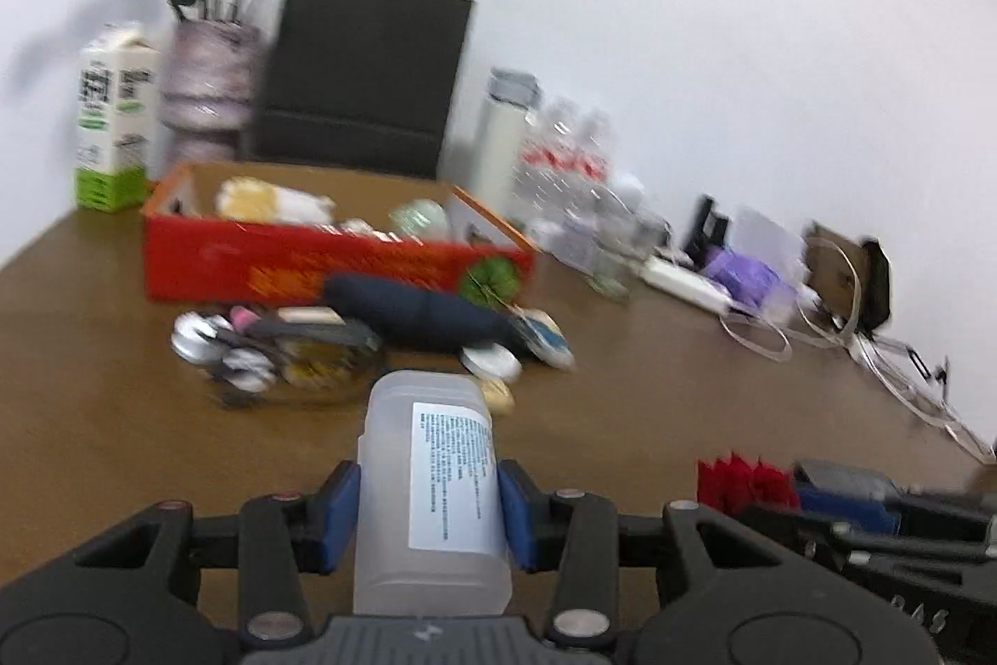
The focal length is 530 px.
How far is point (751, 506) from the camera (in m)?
0.17
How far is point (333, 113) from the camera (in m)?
0.63
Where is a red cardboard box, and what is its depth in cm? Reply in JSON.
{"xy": [200, 254], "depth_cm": 36.6}
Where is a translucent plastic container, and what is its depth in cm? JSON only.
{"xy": [430, 555], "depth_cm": 11.4}
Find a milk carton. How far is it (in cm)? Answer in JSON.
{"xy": [118, 65], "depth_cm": 45.3}
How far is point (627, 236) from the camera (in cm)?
58.1
